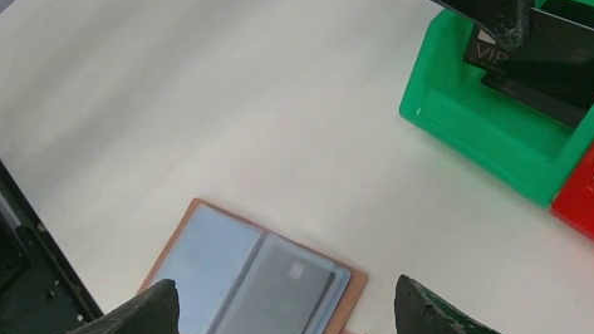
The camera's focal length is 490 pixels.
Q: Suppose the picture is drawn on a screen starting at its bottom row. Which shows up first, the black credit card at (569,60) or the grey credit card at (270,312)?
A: the grey credit card
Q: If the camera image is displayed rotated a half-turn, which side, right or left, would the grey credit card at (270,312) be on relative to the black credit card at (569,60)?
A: right
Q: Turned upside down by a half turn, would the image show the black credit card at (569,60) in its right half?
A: no
